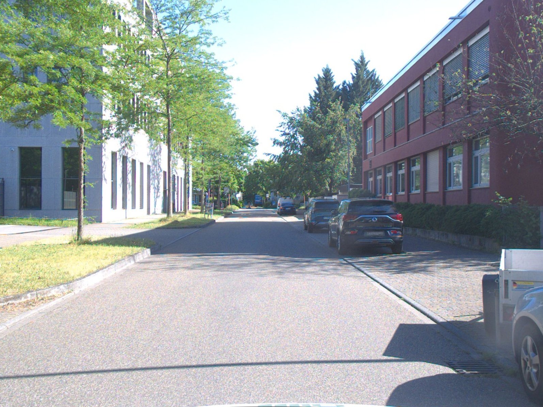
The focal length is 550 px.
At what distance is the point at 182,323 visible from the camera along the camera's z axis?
23.2 ft

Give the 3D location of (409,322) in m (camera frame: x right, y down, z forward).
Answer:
(1.80, 1.47, 7.13)

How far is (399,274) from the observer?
11709mm

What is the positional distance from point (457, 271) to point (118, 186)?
1213 inches

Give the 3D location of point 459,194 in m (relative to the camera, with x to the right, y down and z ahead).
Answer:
(7.98, -0.36, 23.30)

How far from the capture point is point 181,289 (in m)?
9.41

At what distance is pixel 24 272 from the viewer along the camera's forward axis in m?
10.4

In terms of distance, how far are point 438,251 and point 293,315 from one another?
987 centimetres

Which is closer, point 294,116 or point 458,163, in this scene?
point 458,163

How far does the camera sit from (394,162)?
112ft

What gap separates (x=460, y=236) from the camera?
60.5 ft

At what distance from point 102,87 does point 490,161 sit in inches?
535

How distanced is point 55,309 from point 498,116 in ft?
47.8

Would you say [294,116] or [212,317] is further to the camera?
[294,116]

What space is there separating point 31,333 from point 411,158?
87.7 ft

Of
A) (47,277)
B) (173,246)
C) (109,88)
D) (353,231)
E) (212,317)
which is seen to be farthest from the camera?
(173,246)

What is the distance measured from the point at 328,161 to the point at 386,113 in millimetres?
16668

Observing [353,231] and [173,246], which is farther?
[173,246]

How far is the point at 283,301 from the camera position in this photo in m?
8.48

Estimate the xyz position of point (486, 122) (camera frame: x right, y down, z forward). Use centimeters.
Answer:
(679, -242, 1723)

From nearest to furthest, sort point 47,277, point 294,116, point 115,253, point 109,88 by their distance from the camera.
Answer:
point 47,277
point 115,253
point 109,88
point 294,116

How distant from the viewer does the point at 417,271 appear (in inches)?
478

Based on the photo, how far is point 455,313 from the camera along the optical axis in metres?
7.68
